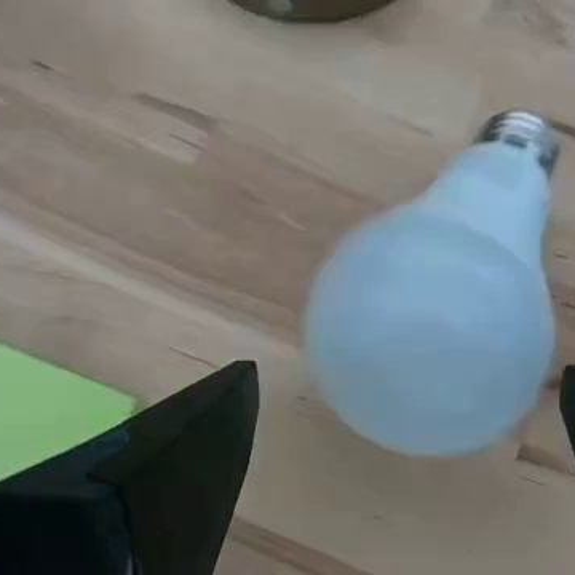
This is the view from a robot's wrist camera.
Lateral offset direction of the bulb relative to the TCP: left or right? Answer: right
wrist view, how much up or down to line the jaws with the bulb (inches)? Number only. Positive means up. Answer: +0.7
